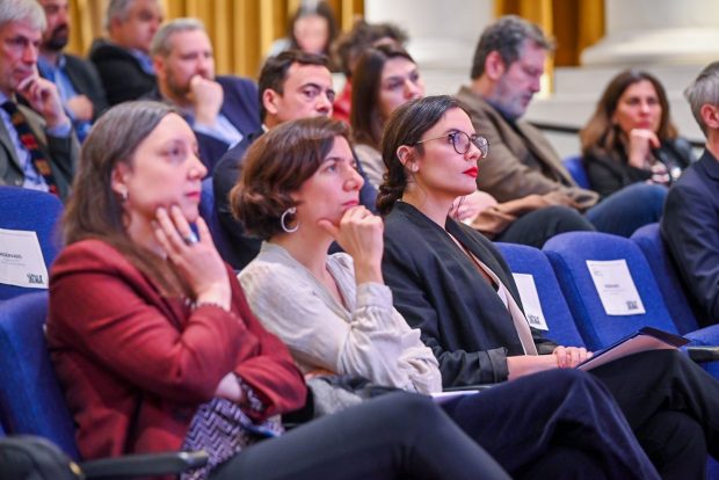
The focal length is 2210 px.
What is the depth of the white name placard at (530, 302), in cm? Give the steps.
Edges: (522, 273), (539, 329)
Actual size ≈ 14.8 cm
Size in pixels = √((539 − 522)² + (329 − 273)²) = 59 px
Depth = focal length × actual size / size in pixels = 2210 × 14.8 / 59 = 554.4 cm
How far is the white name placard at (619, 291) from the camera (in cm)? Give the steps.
Edges: (586, 260), (644, 313)
Actual size ≈ 21.2 cm
Size in pixels = √((644 − 586)² + (313 − 260)²) = 79 px
Depth = focal length × actual size / size in pixels = 2210 × 21.2 / 79 = 593.1 cm
